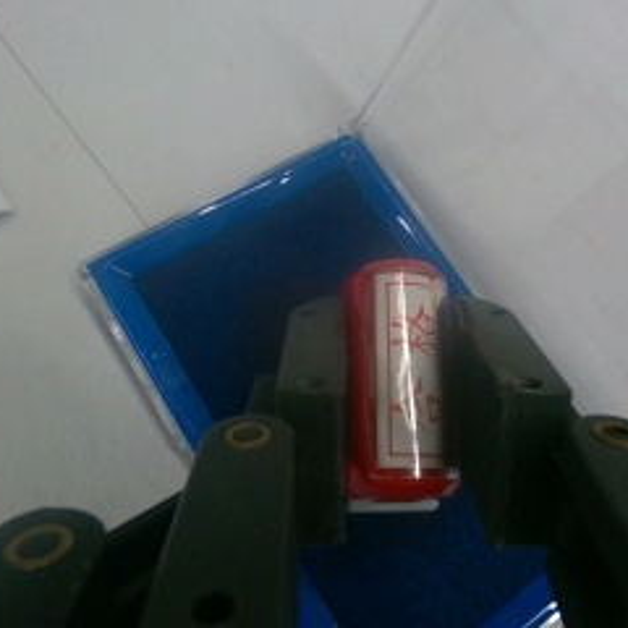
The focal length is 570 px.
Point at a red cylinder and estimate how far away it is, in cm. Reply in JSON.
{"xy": [396, 291], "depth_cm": 10.4}
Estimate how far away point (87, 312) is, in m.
0.15
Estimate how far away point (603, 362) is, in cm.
17.0
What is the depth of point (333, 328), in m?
0.10
